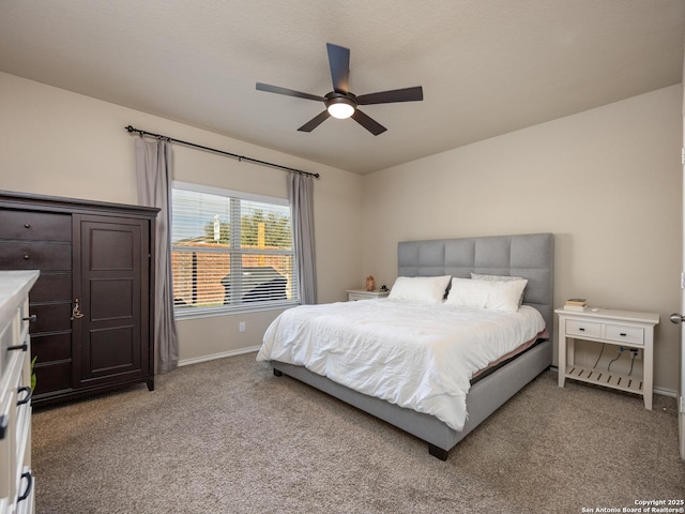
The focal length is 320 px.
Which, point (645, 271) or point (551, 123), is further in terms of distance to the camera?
point (551, 123)

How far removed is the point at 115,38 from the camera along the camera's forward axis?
2.26 m

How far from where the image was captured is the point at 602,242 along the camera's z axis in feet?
10.5

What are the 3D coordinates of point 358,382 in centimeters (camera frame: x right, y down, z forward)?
(11, 91, 232)

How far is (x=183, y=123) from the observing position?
366 cm

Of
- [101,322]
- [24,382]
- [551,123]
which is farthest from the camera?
[551,123]

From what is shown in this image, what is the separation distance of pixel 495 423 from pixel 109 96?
4.40 meters

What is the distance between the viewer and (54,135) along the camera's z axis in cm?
291

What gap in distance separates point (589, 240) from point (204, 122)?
4.31m

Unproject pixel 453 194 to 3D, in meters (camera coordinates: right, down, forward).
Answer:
(1.52, -0.86, 4.40)

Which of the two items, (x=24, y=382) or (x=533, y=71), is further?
(x=533, y=71)

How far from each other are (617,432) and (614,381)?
81cm

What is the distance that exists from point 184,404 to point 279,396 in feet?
2.56

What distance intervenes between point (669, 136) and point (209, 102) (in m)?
4.25

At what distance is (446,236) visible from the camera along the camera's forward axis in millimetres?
4461

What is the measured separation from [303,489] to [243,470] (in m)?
0.39

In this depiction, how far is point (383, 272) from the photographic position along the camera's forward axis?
5340 mm

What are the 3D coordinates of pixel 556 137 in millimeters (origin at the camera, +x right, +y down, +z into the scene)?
(2317, -1295, 3475)

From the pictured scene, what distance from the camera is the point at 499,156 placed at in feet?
12.9

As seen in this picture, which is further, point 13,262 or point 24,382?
point 13,262

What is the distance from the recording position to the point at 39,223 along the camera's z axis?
2400 millimetres

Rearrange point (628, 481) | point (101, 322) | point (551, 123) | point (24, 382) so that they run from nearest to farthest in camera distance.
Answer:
1. point (24, 382)
2. point (628, 481)
3. point (101, 322)
4. point (551, 123)

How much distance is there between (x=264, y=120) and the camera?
11.6ft
